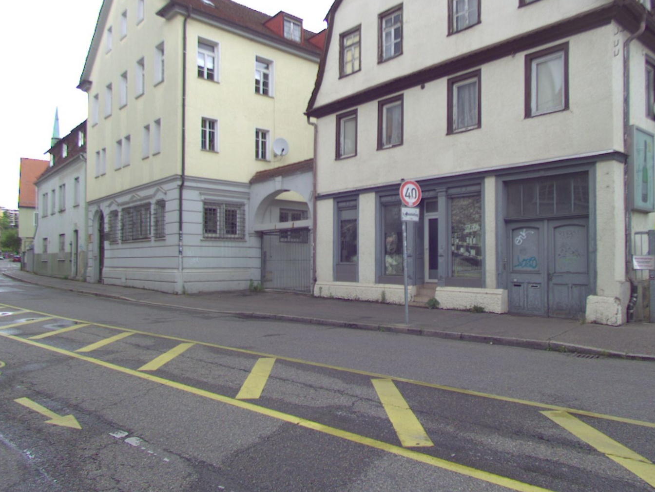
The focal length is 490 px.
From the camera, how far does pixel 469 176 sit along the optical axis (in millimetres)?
12931

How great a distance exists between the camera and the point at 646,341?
8541 millimetres

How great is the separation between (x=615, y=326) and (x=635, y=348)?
203 centimetres

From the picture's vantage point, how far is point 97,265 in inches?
1074

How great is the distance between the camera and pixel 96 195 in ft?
86.6

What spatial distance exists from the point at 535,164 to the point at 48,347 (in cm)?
1078

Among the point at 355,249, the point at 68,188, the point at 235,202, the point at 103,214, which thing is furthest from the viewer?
the point at 68,188

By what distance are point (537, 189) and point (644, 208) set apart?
3.25m

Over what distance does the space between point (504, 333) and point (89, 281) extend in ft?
79.5

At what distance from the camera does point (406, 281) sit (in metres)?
14.5

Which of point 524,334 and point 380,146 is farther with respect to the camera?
point 380,146

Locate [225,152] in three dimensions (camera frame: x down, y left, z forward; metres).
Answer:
(-3.78, 4.23, 20.37)

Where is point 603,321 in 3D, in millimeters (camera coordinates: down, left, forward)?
(1575, -5894, 10224)

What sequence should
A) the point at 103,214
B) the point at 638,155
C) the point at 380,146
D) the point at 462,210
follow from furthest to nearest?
1. the point at 103,214
2. the point at 380,146
3. the point at 462,210
4. the point at 638,155

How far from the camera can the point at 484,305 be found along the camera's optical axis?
12439 mm

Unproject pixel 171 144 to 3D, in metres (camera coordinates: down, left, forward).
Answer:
(-3.86, 6.15, 19.34)

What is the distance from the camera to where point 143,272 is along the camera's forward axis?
2143 cm

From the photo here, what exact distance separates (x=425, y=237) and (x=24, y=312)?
11669mm

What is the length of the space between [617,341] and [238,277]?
49.4ft

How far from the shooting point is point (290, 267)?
22.6 metres

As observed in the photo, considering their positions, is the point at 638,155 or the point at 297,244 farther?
the point at 297,244

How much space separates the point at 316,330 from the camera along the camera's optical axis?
34.7 ft

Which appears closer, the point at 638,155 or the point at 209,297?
the point at 638,155
